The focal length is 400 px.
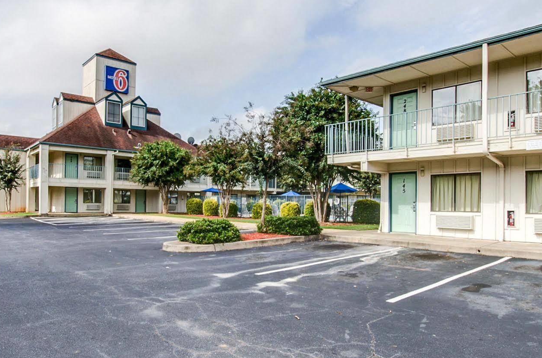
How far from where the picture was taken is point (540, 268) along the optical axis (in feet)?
30.1

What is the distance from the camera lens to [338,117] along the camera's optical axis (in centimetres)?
2026

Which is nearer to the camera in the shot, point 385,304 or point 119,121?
point 385,304

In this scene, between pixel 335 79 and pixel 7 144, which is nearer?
pixel 335 79

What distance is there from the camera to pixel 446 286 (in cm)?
731

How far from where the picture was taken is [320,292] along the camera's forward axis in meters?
6.69

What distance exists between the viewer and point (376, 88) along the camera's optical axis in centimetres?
1677

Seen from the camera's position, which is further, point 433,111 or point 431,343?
point 433,111

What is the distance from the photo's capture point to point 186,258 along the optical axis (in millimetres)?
10024

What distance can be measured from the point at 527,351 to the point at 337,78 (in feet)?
41.4

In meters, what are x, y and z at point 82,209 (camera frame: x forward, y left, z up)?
(33.07, 16.16, -2.64)

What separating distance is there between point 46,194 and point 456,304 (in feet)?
103

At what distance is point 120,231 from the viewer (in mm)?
17312

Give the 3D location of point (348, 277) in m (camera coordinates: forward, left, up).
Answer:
(7.95, -1.54, -1.98)

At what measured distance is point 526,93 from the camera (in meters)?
12.9

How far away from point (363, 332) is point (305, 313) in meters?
0.96

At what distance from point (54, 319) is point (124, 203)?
107ft

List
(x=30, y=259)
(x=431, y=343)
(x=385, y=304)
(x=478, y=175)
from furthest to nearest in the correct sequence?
(x=478, y=175) → (x=30, y=259) → (x=385, y=304) → (x=431, y=343)

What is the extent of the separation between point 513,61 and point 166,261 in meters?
12.7

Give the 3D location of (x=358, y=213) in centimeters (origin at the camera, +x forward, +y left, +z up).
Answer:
(2168, -469, -190)

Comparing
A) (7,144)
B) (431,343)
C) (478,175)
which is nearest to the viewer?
(431,343)

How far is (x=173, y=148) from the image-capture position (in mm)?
31758

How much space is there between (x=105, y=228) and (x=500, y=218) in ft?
54.1
